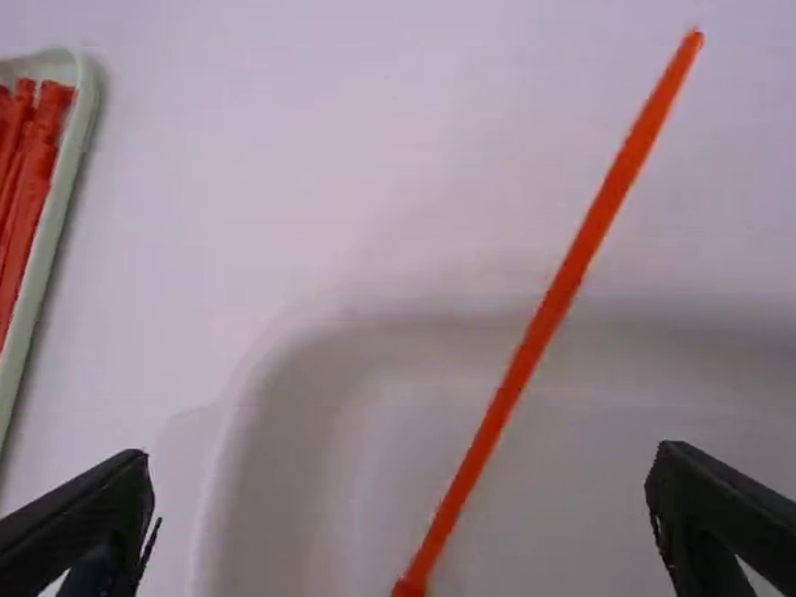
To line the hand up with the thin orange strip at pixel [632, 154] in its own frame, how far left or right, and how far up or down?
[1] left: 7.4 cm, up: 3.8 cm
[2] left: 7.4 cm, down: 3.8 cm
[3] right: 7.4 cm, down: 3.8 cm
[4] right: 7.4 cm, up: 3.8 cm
[4] right: 7.4 cm, up: 3.8 cm
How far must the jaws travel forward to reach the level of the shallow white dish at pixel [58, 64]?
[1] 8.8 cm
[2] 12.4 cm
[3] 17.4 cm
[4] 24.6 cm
[4] 24.6 cm
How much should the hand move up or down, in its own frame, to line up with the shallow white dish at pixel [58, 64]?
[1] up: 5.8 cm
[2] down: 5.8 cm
[1] up: 5.8 cm
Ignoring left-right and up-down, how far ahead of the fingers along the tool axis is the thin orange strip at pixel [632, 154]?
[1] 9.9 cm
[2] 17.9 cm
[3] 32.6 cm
[1] 9.9 cm
